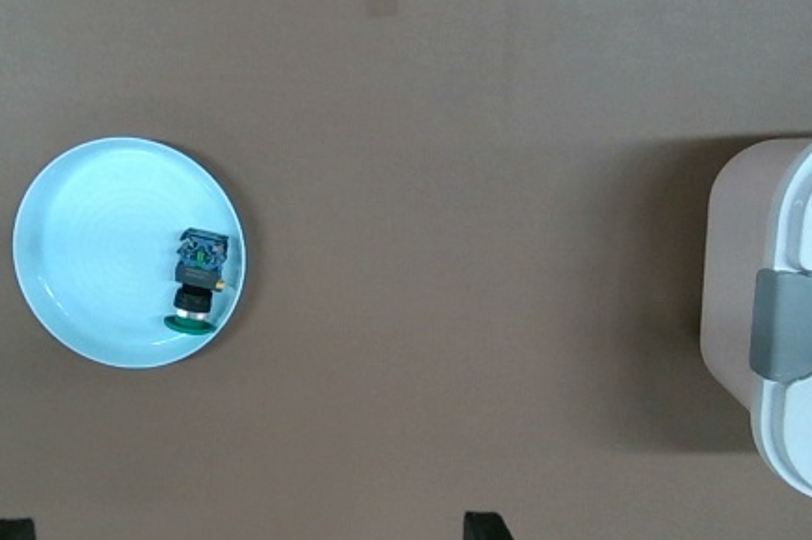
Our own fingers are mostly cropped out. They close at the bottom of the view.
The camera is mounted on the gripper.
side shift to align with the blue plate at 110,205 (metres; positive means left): 0.141
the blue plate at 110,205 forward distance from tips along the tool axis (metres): 0.416
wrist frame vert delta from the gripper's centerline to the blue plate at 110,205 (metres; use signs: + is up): 0.066
